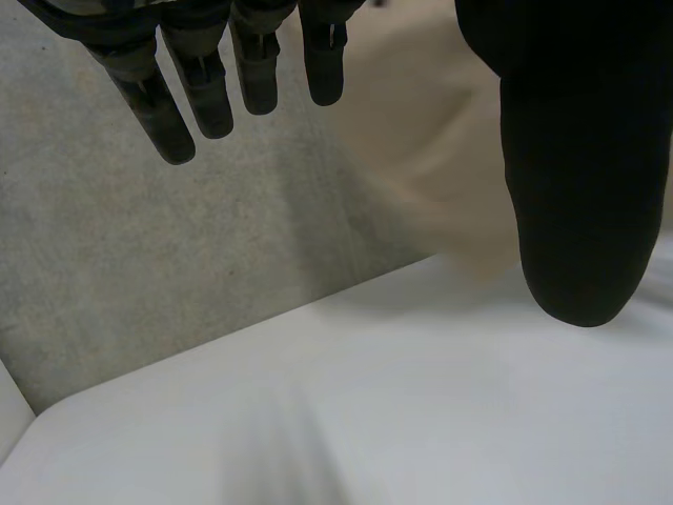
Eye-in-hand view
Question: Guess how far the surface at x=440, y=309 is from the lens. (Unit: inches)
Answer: 23.2

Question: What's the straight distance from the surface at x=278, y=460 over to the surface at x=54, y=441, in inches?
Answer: 13.5

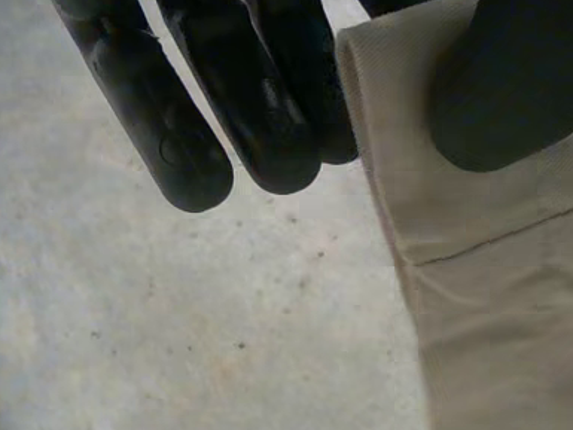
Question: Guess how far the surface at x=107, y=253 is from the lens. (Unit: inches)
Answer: 31.3

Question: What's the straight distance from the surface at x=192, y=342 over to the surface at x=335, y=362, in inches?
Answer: 6.9

